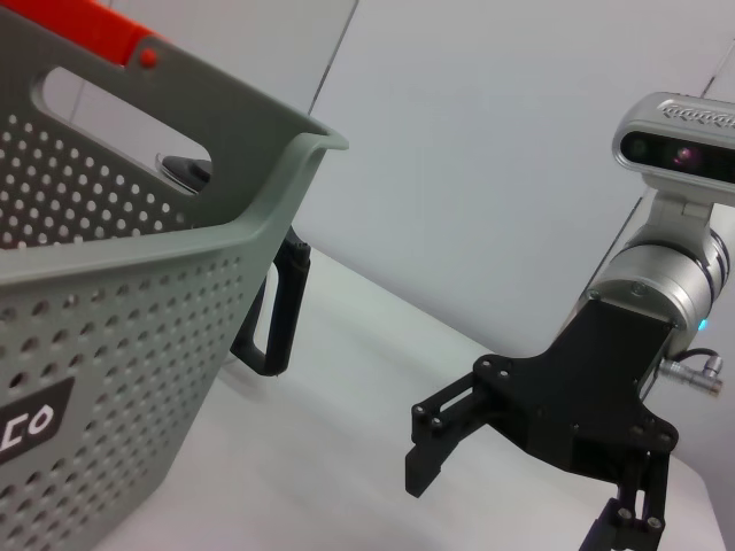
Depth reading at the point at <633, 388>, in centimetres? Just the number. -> 33.5
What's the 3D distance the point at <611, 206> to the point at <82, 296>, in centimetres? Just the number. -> 70.4
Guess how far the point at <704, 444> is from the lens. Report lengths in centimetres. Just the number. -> 77.6
